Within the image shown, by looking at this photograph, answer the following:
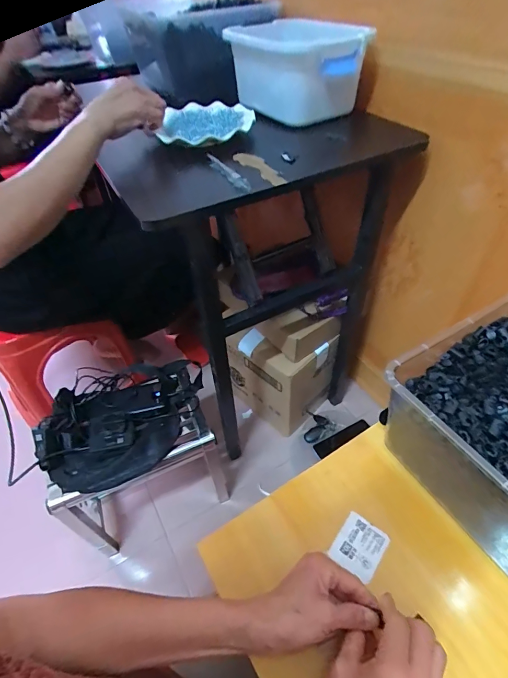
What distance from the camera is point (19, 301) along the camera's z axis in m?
0.70

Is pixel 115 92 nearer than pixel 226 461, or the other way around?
pixel 115 92

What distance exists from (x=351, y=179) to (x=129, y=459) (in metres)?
0.64

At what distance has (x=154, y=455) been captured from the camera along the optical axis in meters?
0.72

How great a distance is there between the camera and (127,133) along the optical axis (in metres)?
0.58

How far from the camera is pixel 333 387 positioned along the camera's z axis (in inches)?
43.19

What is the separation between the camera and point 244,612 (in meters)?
0.32

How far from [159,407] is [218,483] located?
1.077ft

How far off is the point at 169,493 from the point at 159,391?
0.36m

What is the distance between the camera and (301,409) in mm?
1017

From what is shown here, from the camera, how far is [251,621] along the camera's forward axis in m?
0.31

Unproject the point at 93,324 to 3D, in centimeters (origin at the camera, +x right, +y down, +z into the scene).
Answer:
(-35.6, -3.3, 81.5)

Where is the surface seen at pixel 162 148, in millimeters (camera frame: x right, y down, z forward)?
(-158, -329, 632)

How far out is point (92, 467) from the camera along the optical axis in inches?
26.73

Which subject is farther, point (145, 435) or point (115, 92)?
point (145, 435)

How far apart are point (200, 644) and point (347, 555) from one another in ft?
0.58

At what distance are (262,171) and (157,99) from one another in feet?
0.83

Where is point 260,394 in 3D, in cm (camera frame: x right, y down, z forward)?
(1.8, 16.1, 106.8)

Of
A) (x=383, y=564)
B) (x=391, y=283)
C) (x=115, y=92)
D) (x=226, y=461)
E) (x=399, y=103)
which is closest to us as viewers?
(x=383, y=564)

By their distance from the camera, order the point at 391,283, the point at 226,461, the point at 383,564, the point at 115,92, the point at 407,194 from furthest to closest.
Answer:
the point at 226,461 → the point at 391,283 → the point at 407,194 → the point at 115,92 → the point at 383,564

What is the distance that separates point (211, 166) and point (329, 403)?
0.79 meters

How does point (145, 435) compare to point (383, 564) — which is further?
point (145, 435)

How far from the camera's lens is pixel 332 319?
85.7 centimetres
